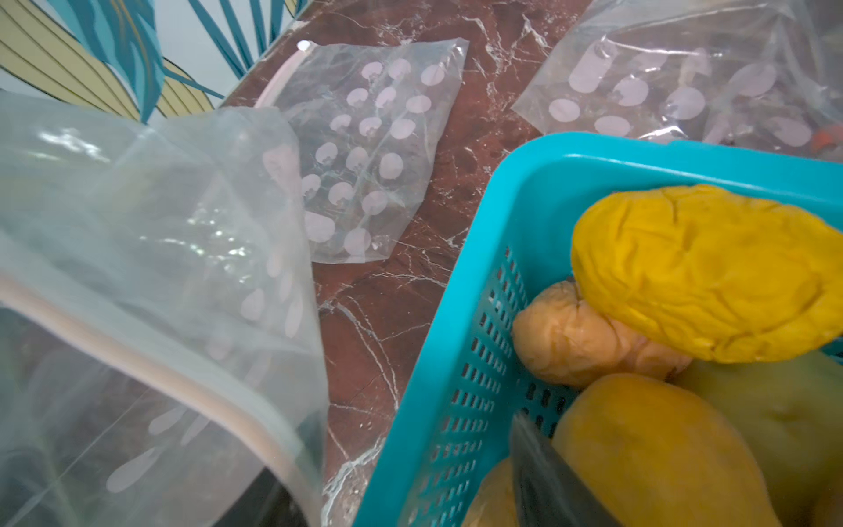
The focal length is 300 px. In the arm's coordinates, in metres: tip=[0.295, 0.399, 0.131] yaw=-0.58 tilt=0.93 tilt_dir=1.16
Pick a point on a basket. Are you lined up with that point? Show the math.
Basket: at (472, 385)
Spot straight below the gripper: (422, 427)
Error right in the picture ≈ 0.017 m
Error up in the picture ≈ 0.015 m
Picture right, in the arm's axes = (cos(yaw), sin(yaw)) = (cos(-0.58), sin(-0.58)) = (0.836, -0.548)
Picture up, in the arm's axes = (-sin(yaw), cos(yaw)) = (0.548, 0.836)
Move = error right × picture right + error up × picture up = 0.017 × (0.836, -0.548) + 0.015 × (0.548, 0.836) = (0.022, 0.003) m
New position = tip + move = (0.295, 0.399) + (0.022, 0.003) = (0.317, 0.402) m
Length of the move = √(0.022² + 0.003²) = 0.022 m
Lined up (within 0.02 m)? 0.022 ≥ 0.02, so no
